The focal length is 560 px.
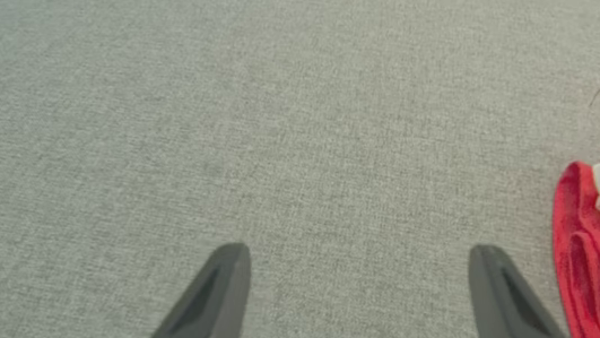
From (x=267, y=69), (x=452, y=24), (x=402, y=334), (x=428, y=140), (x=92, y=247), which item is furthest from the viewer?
(x=452, y=24)

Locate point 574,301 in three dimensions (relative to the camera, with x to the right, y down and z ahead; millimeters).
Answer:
(92, 43, 173)

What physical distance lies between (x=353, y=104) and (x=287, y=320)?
117mm

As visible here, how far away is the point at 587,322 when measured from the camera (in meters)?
0.17

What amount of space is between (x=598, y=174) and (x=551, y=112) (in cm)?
7.1

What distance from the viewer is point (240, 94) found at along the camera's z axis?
0.26 m

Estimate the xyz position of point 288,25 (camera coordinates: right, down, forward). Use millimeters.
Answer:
(-5, -79, 314)

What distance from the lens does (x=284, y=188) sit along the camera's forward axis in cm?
21.2

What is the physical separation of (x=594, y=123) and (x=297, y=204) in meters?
0.15

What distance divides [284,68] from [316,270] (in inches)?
4.88

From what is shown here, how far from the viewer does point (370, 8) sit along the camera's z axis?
1.103 feet

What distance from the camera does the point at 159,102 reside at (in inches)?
9.89

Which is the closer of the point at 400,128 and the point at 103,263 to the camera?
the point at 103,263

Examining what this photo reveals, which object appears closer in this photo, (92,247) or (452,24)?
(92,247)

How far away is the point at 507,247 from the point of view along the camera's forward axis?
0.637ft

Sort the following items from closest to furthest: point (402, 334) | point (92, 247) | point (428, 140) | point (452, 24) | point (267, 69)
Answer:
point (402, 334) → point (92, 247) → point (428, 140) → point (267, 69) → point (452, 24)

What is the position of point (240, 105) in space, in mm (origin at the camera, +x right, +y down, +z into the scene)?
(-25, -28, 251)

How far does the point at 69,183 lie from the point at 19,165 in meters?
0.02

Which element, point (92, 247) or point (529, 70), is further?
point (529, 70)

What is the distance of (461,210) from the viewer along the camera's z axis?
0.21 meters

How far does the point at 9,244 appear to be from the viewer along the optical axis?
7.50 inches

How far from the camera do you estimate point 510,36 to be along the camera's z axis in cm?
31.7

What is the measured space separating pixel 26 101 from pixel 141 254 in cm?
10.8
